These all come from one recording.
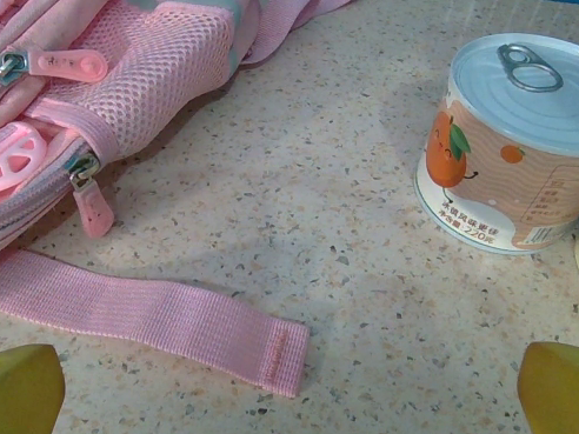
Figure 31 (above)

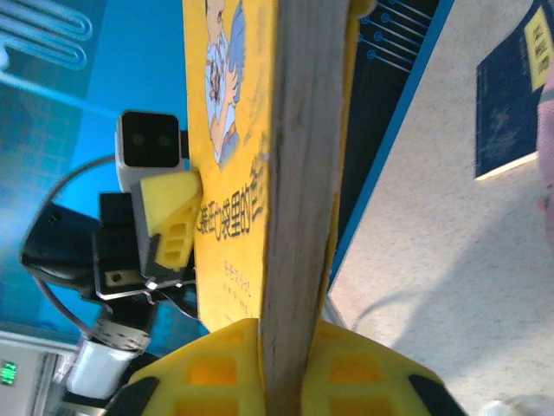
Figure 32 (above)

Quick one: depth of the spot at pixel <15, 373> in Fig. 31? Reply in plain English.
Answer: The camera is separated from the spot at pixel <15, 373> in Fig. 31 by 8.1 centimetres.
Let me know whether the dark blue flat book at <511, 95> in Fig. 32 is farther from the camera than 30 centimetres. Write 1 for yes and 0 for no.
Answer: 1
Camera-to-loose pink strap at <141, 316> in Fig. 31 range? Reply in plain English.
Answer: The range from the camera to the loose pink strap at <141, 316> in Fig. 31 is 16.7 centimetres.
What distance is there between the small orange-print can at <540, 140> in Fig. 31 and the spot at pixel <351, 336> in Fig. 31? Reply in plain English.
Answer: The straight-line distance between the small orange-print can at <540, 140> in Fig. 31 and the spot at pixel <351, 336> in Fig. 31 is 9.8 centimetres.
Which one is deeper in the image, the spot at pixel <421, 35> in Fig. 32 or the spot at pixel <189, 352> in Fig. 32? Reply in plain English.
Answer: Between the spot at pixel <189, 352> in Fig. 32 and the spot at pixel <421, 35> in Fig. 32, the more distant from the lens is the spot at pixel <421, 35> in Fig. 32.
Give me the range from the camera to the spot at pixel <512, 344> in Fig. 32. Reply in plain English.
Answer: Looking through the camera, the spot at pixel <512, 344> in Fig. 32 is about 33.5 centimetres away.
